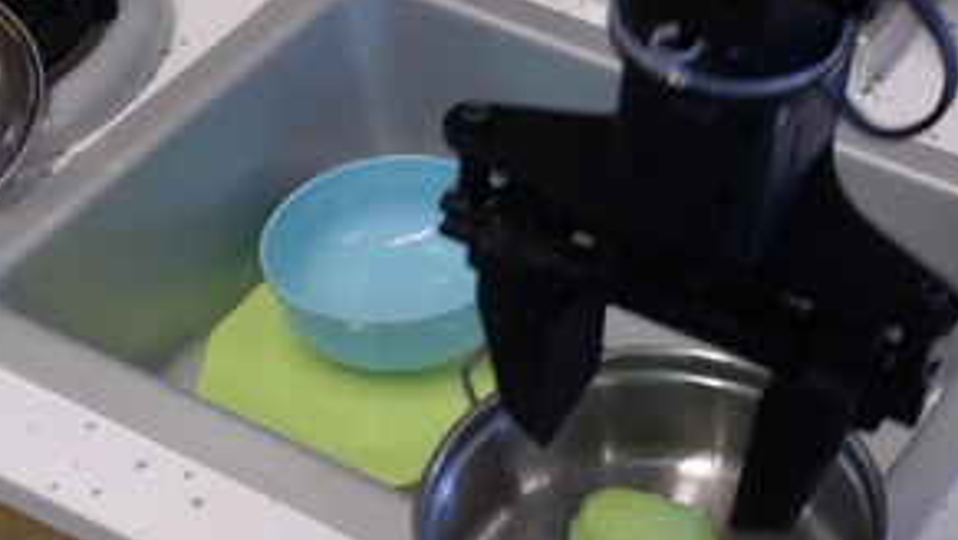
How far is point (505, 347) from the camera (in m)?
0.387
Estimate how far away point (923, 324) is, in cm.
34.9
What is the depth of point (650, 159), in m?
0.343
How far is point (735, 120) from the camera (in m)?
0.329
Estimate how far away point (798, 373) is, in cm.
35.9
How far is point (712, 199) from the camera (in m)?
0.343
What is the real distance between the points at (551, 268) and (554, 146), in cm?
2.3
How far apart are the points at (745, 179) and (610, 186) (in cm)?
2.9
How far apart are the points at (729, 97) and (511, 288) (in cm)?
7.6
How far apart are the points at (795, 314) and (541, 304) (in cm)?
4.8
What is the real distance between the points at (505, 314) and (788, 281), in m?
0.060
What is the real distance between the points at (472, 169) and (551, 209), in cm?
1.7
